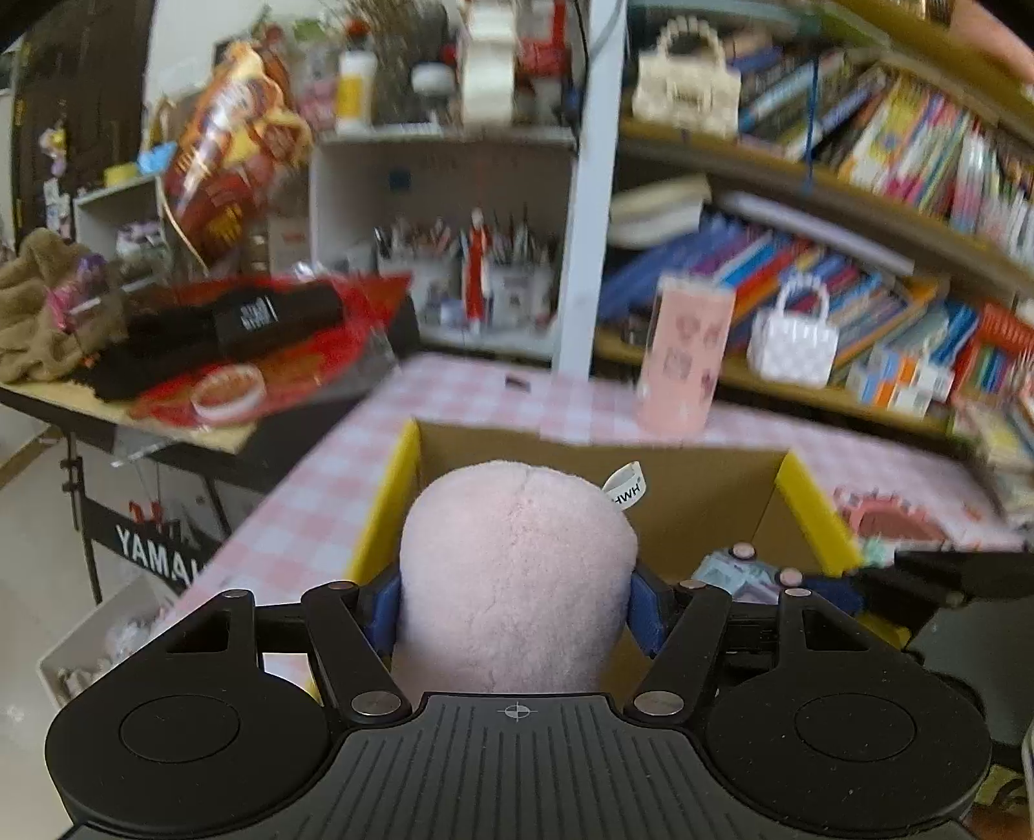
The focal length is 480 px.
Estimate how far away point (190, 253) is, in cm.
51.0
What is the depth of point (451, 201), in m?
0.777
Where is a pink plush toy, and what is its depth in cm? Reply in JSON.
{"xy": [515, 558], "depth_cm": 10.8}
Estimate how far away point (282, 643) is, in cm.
8.4
